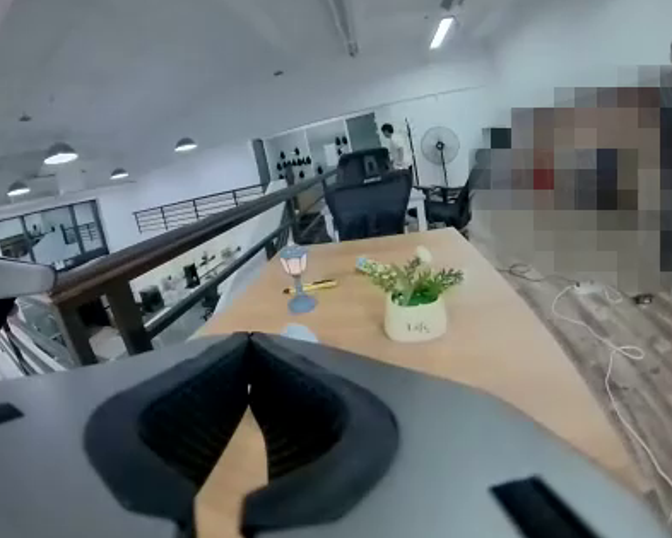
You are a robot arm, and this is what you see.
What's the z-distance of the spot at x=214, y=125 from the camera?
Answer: ~4928mm
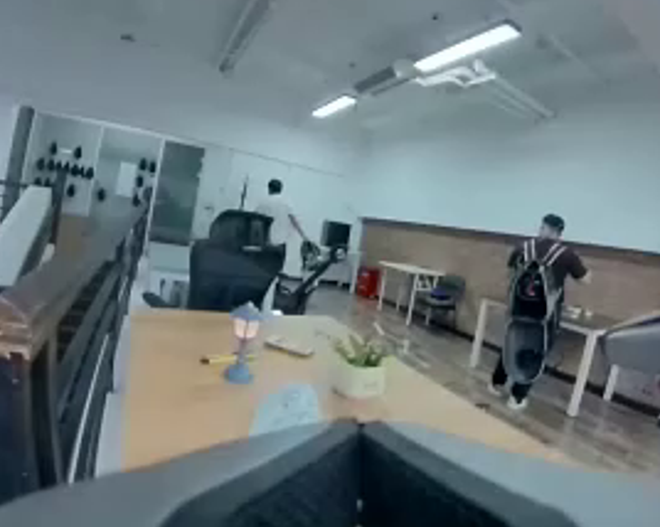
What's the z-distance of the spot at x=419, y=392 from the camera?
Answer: ~970mm
